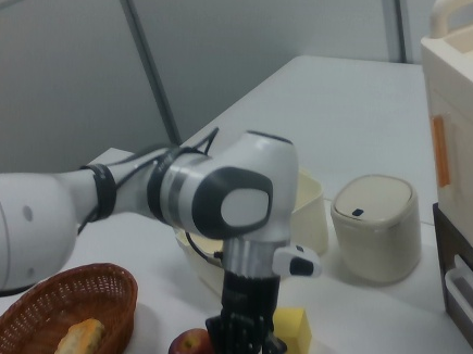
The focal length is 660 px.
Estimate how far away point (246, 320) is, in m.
0.866
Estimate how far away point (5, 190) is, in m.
0.580
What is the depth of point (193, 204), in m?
0.736
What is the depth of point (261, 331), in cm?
85.0
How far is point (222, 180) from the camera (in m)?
0.741
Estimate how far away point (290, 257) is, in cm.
83.5
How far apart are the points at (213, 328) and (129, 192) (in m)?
0.234
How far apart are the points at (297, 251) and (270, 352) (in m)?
0.133
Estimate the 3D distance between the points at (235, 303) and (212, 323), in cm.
8.3
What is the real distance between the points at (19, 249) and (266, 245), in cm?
32.7
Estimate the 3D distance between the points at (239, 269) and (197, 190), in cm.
14.2
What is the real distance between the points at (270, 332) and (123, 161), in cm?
29.0
